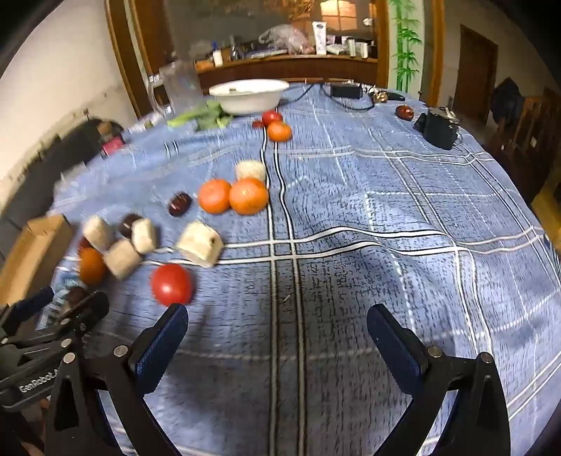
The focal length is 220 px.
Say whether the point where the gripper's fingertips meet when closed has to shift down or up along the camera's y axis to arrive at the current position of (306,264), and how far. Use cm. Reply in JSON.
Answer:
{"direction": "up", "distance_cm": 2.1}

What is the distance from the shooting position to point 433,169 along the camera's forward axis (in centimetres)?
20.7

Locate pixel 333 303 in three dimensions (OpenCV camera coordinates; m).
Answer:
(0.036, 0.039, 0.129)

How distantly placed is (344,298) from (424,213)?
0.120m

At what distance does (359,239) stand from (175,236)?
15.4cm

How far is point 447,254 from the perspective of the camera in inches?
4.92

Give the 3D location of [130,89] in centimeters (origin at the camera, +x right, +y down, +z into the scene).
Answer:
(-96.4, -100.4, 89.6)

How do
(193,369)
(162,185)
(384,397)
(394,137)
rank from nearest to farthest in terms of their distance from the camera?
1. (384,397)
2. (193,369)
3. (162,185)
4. (394,137)

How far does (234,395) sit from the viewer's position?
98 mm

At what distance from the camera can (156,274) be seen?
0.130 meters

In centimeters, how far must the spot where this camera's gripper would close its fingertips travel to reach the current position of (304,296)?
1.8

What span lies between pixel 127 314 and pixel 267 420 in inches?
5.13

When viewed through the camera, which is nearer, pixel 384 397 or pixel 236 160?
pixel 384 397

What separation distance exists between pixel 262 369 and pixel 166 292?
7.7cm

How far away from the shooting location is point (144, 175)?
26.7 cm

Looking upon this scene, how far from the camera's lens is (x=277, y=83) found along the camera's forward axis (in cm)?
34.7

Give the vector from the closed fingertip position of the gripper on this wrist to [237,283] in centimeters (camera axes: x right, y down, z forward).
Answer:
(-2.8, -0.8, 1.7)

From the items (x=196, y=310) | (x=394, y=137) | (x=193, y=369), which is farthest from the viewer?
(x=394, y=137)

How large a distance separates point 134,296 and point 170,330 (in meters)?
0.095

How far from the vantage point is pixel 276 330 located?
123 mm

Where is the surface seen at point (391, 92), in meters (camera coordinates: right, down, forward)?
(0.299, -0.390, 0.400)

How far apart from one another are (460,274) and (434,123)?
25.2 centimetres

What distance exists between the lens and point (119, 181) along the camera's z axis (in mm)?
275

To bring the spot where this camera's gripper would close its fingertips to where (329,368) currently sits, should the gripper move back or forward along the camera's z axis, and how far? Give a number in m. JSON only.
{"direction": "back", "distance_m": 0.025}

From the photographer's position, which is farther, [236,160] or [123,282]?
[236,160]

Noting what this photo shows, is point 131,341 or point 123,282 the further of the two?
point 123,282

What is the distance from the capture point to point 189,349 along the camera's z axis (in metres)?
0.117
